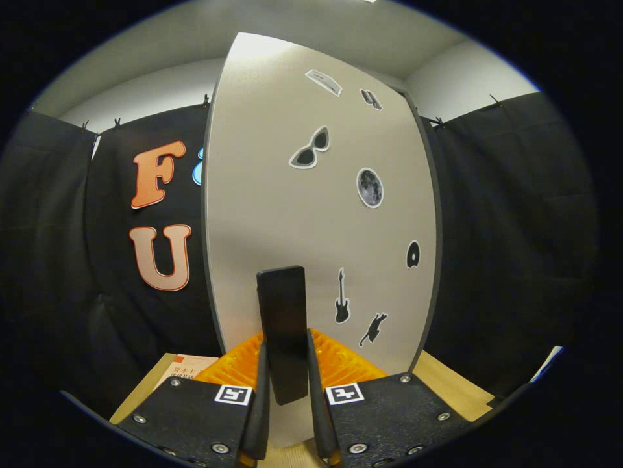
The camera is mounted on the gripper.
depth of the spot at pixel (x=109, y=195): 60.4 centimetres
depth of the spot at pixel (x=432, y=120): 90.0 centimetres
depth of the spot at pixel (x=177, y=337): 66.8 centimetres
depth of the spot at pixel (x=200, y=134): 67.4 centimetres
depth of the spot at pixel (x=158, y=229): 65.9 centimetres
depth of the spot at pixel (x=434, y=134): 92.1 centimetres
